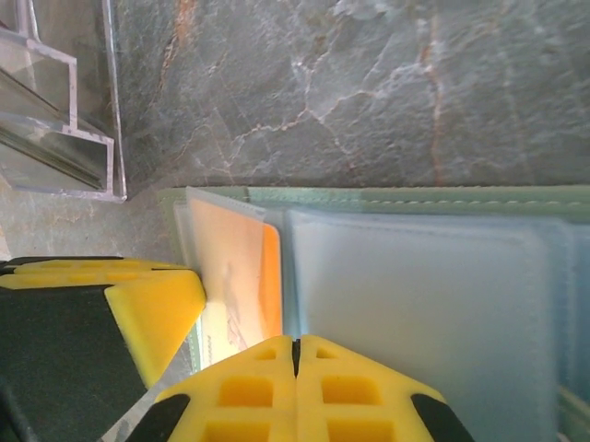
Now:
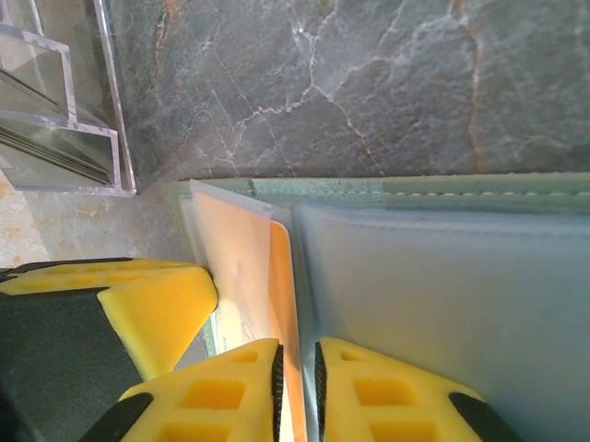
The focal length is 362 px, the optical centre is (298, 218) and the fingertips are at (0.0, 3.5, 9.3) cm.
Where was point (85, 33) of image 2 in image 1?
[89, 48]
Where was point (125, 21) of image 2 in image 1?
[134, 41]
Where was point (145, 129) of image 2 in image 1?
[142, 139]
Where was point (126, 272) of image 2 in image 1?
[122, 271]
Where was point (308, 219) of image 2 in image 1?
[297, 223]
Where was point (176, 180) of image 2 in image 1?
[171, 187]
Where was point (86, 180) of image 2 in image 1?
[79, 183]
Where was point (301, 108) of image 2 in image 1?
[296, 127]
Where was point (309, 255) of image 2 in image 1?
[296, 255]
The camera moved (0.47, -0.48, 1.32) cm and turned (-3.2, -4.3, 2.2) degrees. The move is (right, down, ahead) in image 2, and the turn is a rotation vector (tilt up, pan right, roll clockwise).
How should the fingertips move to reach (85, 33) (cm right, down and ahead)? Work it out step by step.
In image 1: (89, 48)
Lens distortion: small
With the camera's turn undone = (89, 48) rotated by (3.2, 4.3, -2.2) degrees = (112, 38)
Parallax in x = 112 − 85 = 27 px
Pixels from centre = 112 − 298 = -186 px
Depth = (focal length × move right − pixels from centre × move ahead) / parallax = (362 × 0.47 − (-186) × 1.32) / 27 = (170.14 − (-245.52)) / 27 = 415.66 / 27 = 15.4 cm
Right of the camera ≈ -9.2 cm
Down from the camera ≈ -8.0 cm
Offset = (right, down, depth) − fingertips = (-9.2, -8.0, 15.4) − (0.0, 3.5, 9.3) = (-9.2, -11.5, 6.1) cm
Between the fingers? no
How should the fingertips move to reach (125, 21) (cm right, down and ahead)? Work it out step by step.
In image 1: (134, 41)
Lens distortion: small
With the camera's turn undone = (134, 41) rotated by (3.2, 4.3, -2.2) degrees = (155, 27)
Parallax in x = 155 − 125 = 30 px
Pixels from centre = 155 − 298 = -143 px
Depth = (focal length × move right − pixels from centre × move ahead) / parallax = (362 × 0.47 − (-143) × 1.32) / 30 = (170.14 − (-188.76)) / 30 = 358.9 / 30 = 12.0 cm
Right of the camera = (x − centre x) × depth / focal length = (125 − 298) × 12.0 / 362 = -5.7 cm
Down from the camera = (y − centre y) × depth / focal length = (21 − 218) × 12.0 / 362 = -6.5 cm
Offset = (right, down, depth) − fingertips = (-5.7, -6.5, 12.0) − (0.0, 3.5, 9.3) = (-5.7, -10.0, 2.7) cm
Between the fingers? no
